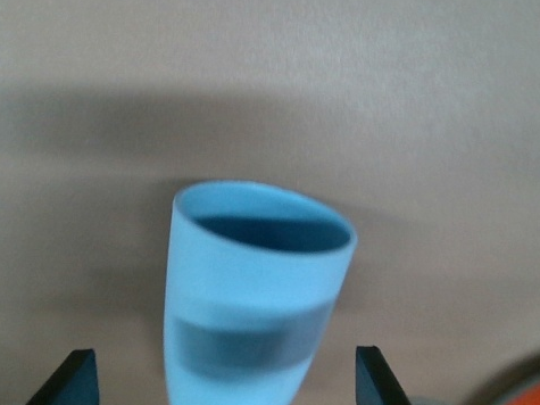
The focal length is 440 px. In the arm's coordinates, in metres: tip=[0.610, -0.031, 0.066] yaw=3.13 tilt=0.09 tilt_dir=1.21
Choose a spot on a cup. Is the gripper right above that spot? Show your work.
Cup: pixel (259, 254)
Spot straight below the gripper: (227, 353)
Error right in the picture ~ 0.013 m
Error up in the picture ~ 0.041 m
Picture right, in the arm's axes = (cos(yaw), sin(yaw)) = (cos(3.13), sin(3.13)) = (-1.000, 0.012)
Picture up, in the arm's axes = (-sin(yaw), cos(yaw)) = (-0.012, -1.000)
Move = error right * picture right + error up * picture up = 0.013 * (-1.000, 0.012) + 0.041 * (-0.012, -1.000) = (-0.013, -0.041) m
Target = tip + move = (0.610, -0.031) + (-0.013, -0.041) = (0.597, -0.072) m
Distance to move = sqrt((-0.013)**2 + (-0.041)**2) = 0.043 m
Lined up (within 0.02 m)? 0.043 >= 0.02, so no
